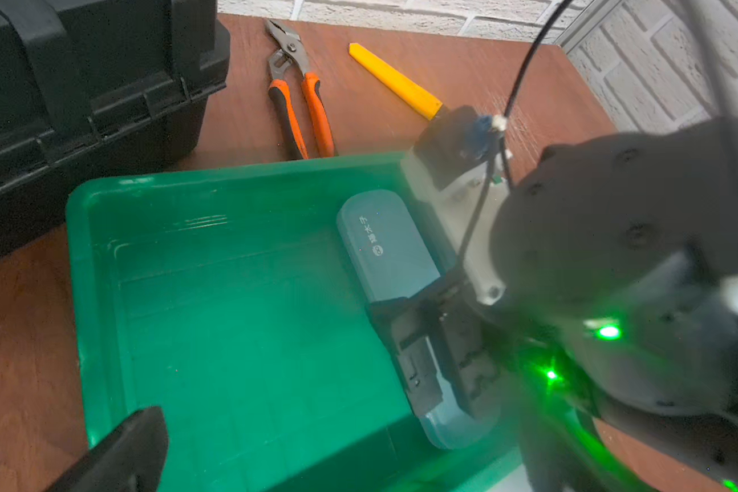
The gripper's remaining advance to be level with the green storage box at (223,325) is 152 millimetres.
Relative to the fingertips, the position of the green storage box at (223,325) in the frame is higher.
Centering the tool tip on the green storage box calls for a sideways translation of 91 millimetres to the left.
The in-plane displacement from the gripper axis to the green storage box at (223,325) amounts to 91 millimetres to the left and 117 millimetres down.
